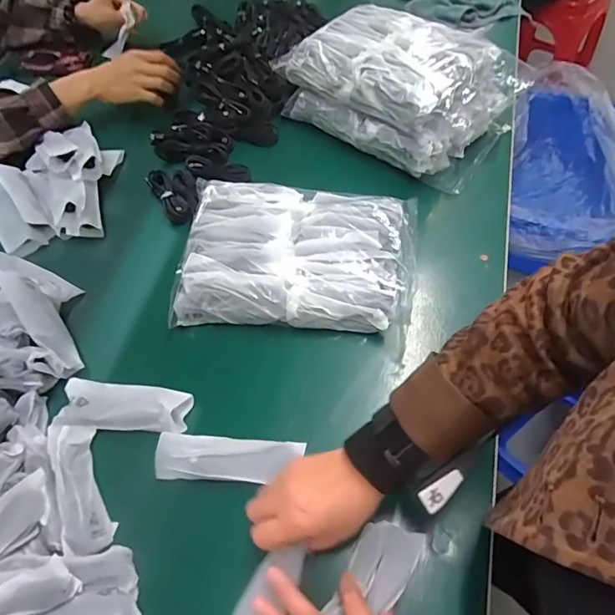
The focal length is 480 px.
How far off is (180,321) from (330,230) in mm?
227

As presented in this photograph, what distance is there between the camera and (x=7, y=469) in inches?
19.84

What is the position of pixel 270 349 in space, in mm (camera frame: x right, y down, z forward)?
(-46, 52, 599)

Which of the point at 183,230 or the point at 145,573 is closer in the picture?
the point at 145,573

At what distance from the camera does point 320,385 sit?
58.0 centimetres

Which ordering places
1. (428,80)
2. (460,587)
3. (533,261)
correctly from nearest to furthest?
(460,587)
(428,80)
(533,261)

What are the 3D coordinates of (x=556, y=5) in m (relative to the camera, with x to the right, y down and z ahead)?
(0.771, -0.937, 1.497)

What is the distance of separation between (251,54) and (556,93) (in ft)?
3.692

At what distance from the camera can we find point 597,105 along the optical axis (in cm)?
150.6

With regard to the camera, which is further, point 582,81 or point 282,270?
point 582,81

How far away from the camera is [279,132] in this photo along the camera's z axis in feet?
2.595

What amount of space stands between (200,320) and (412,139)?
389 mm

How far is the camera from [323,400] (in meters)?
0.574

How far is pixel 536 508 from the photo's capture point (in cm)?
26.4

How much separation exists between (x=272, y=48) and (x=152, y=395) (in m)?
0.708

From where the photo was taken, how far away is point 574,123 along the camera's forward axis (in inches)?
61.96

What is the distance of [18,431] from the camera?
1.740 ft

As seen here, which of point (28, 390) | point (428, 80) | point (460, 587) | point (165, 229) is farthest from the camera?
point (165, 229)

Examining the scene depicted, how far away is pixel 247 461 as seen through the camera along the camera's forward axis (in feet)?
1.669

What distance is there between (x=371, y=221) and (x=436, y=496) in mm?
349

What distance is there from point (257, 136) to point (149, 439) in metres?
0.497

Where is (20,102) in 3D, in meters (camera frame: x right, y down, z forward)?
(-0.449, -0.321, 0.755)

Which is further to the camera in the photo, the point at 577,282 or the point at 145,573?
the point at 145,573
